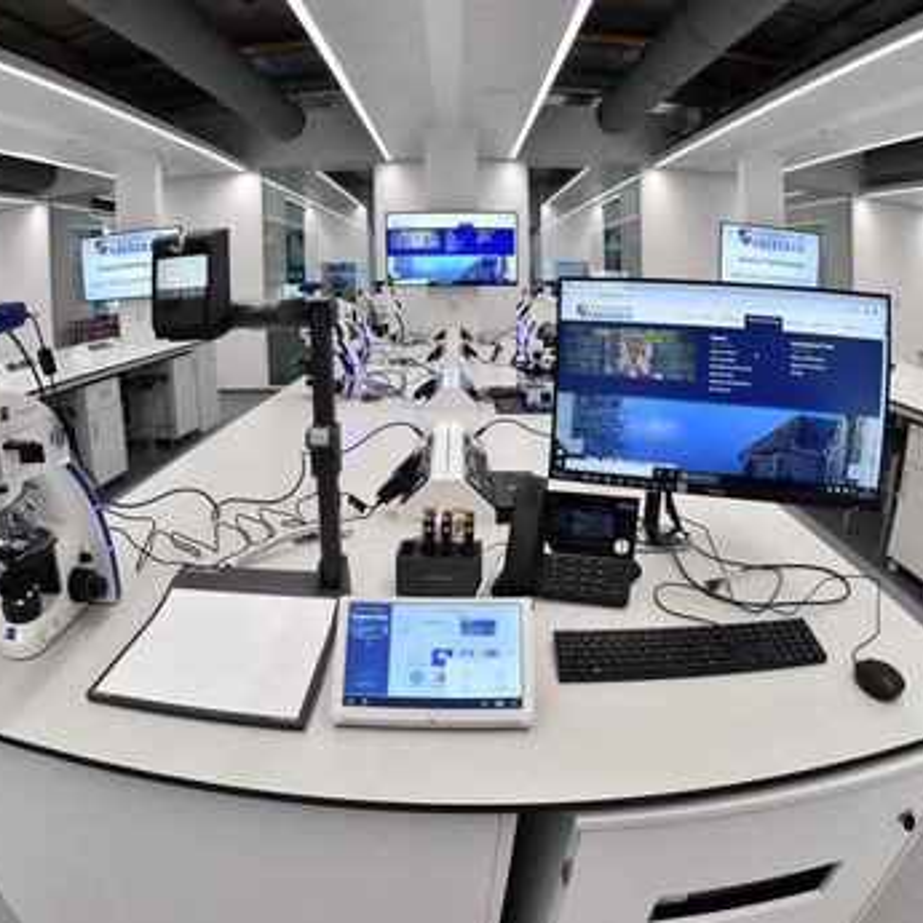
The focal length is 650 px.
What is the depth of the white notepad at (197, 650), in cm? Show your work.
Edge pixels: (97, 681), (311, 709)
Actual size across the view: about 34.0 cm
Size in pixels = sqrt((311 - 97)^2 + (709 - 681)^2) = 216 px
Depth = focal length * actual size / size in pixels = 650 * 34.0 / 216 = 102.3 cm
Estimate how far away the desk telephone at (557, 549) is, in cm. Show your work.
Edge pixels: (498, 574), (640, 574)
Actual size across the view: about 27.5 cm
Size in pixels = 640 - 498 = 142 px
Depth = focal length * actual size / size in pixels = 650 * 27.5 / 142 = 125.9 cm
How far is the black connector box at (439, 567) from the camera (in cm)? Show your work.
Edge pixels: (395, 567), (482, 570)
Actual size across the view: about 16.0 cm
Size in pixels = sqrt((482 - 395)^2 + (570 - 567)^2) = 87 px
Depth = focal length * actual size / size in pixels = 650 * 16.0 / 87 = 119.5 cm
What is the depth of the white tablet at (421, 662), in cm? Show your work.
Edge pixels: (337, 662), (534, 662)
Actual size across the view: about 28.4 cm
Size in pixels = 534 - 337 = 197 px
Depth = focal length * actual size / size in pixels = 650 * 28.4 / 197 = 93.7 cm
